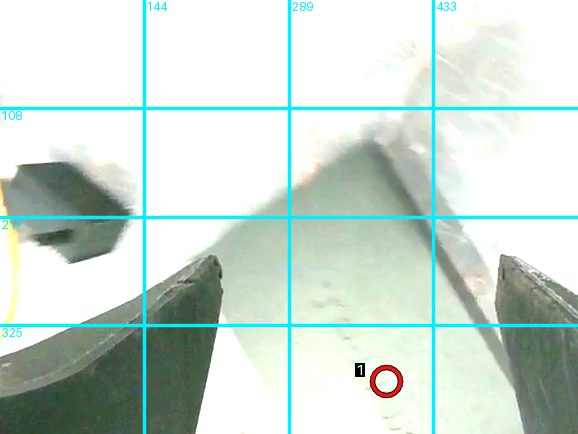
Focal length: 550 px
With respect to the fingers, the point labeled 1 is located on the right.
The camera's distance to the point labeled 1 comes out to 24 cm.
